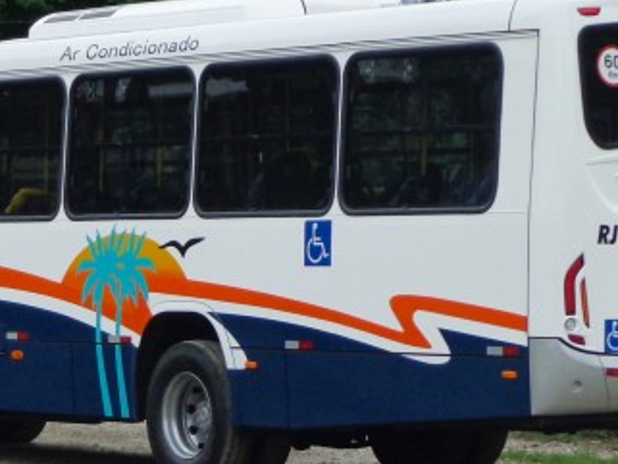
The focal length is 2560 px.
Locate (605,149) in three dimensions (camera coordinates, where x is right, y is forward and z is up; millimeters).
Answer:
(1701, 14733, 475)

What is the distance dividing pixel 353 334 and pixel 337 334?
0.14 meters

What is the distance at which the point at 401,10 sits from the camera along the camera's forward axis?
51.2ft

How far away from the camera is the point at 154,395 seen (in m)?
16.9

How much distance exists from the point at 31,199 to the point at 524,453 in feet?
14.6

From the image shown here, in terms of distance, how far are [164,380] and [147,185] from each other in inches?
52.9

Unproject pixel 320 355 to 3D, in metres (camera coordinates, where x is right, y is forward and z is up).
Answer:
(0.07, 15.95, -0.77)

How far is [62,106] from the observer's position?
59.0ft

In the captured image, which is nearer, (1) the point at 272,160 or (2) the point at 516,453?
(1) the point at 272,160

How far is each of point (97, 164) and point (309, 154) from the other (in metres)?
2.18

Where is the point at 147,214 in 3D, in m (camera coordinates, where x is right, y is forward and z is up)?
(-1.09, 17.25, 0.12)

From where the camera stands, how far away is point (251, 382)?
53.5ft

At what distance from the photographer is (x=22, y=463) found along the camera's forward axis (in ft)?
63.3

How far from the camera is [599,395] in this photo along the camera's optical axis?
14.6 m

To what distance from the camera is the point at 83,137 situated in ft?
58.5

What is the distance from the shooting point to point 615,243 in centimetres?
1468

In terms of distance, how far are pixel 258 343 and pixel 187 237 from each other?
0.97 m

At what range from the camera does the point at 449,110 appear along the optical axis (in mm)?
15177

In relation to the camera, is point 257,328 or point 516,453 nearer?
point 257,328

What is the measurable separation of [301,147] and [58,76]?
2627 millimetres
